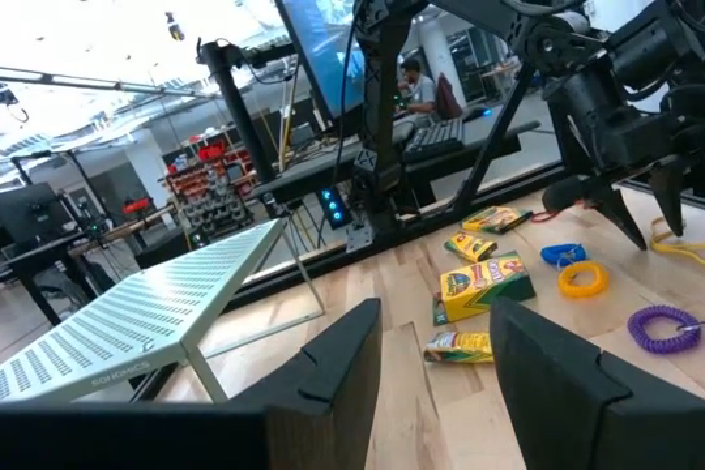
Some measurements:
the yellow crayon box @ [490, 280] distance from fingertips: 36.3 centimeters.
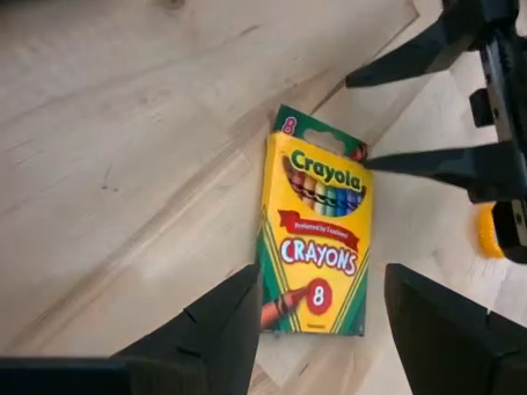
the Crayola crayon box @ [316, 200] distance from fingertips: 9.0 centimeters.
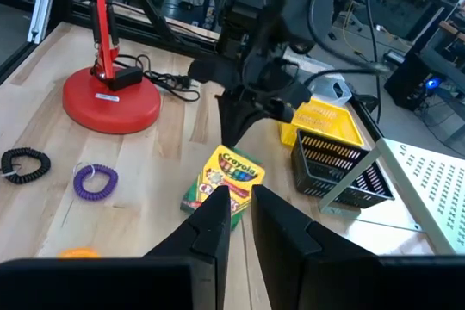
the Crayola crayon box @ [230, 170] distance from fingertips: 25.5 centimeters.
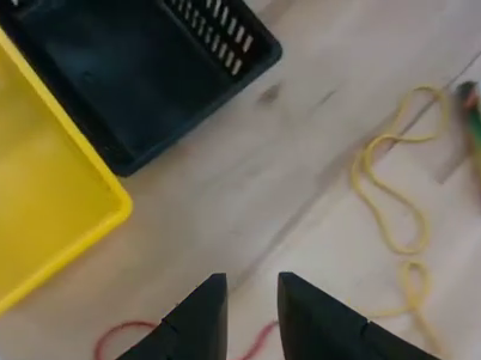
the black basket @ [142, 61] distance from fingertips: 19.4 centimeters.
